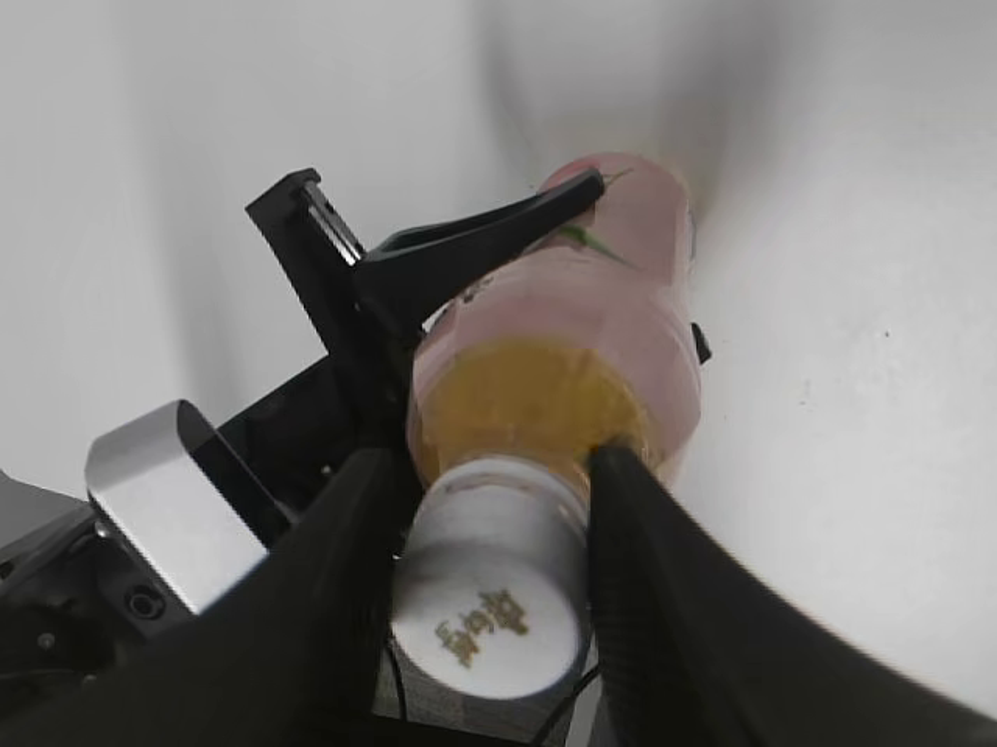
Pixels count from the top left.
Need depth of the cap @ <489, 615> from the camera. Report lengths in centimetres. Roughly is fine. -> Somewhere near 11 centimetres.
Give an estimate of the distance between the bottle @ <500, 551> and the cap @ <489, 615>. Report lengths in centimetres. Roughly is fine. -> Around 1 centimetre.
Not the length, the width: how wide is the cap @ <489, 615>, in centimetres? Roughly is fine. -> Best guess: 3 centimetres.
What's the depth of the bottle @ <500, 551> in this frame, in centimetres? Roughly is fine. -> Roughly 10 centimetres.
